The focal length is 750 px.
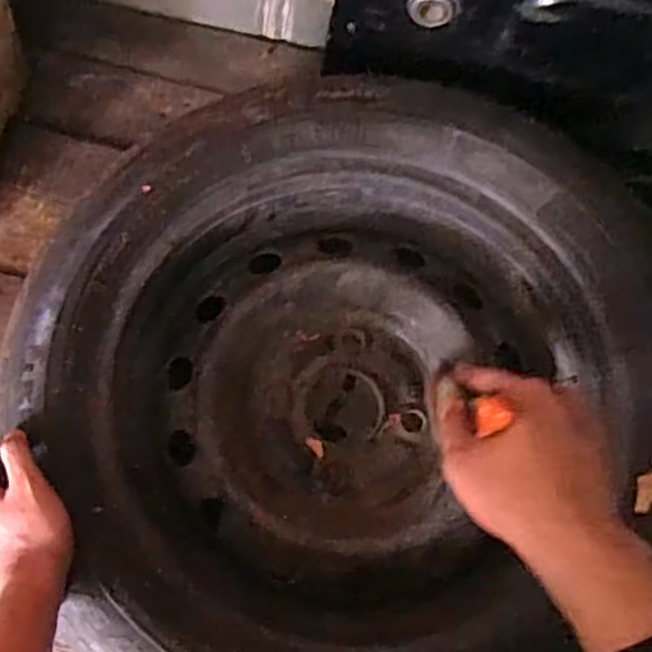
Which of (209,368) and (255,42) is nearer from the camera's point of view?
(209,368)

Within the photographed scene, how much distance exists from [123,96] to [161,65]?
57 mm

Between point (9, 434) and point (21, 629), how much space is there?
15.0 centimetres

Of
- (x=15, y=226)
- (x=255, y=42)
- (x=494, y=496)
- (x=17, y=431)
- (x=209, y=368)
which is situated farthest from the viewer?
(x=255, y=42)

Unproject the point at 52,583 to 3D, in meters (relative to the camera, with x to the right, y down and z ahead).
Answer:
(-0.181, 0.171, 0.457)

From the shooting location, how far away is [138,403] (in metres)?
0.572

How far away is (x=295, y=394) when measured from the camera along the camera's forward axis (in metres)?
0.616

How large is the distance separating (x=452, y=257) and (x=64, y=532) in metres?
0.379

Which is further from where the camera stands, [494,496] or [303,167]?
[303,167]

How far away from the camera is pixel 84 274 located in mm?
558

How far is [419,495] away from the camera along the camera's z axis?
0.581 meters

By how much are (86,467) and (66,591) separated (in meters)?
0.091

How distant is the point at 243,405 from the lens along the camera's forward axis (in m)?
0.601

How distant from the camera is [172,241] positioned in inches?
22.99

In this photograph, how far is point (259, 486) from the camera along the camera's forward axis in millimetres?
586

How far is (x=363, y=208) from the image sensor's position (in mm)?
653

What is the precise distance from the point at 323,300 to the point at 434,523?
19.5 cm

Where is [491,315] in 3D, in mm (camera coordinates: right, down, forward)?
(129, -5, 653)

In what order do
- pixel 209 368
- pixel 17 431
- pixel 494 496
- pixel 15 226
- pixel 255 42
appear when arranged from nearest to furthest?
pixel 494 496 < pixel 17 431 < pixel 209 368 < pixel 15 226 < pixel 255 42

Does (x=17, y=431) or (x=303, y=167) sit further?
(x=303, y=167)

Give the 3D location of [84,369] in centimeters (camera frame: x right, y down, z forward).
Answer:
(-18.5, 3.3, 54.4)

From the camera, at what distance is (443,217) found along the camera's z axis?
64.4cm

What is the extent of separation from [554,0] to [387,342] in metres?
0.270
